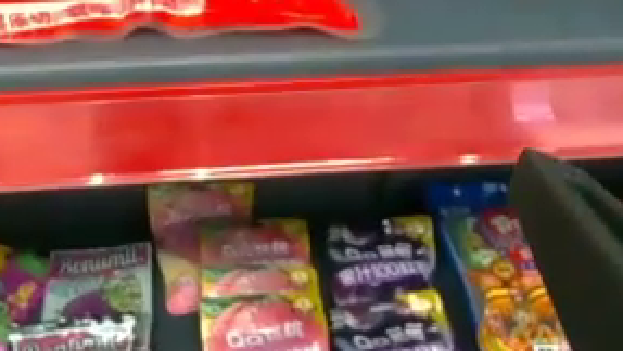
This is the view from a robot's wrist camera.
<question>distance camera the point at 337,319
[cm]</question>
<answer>The depth is 68.2 cm.</answer>
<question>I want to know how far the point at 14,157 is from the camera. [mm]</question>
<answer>The point at 14,157 sits about 268 mm away.</answer>
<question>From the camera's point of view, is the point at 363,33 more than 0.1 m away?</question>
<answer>yes</answer>
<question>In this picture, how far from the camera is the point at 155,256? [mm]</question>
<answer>I'd estimate 718 mm.</answer>
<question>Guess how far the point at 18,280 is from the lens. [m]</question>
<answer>Roughly 0.664 m from the viewpoint.</answer>
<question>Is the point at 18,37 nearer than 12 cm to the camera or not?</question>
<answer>no</answer>
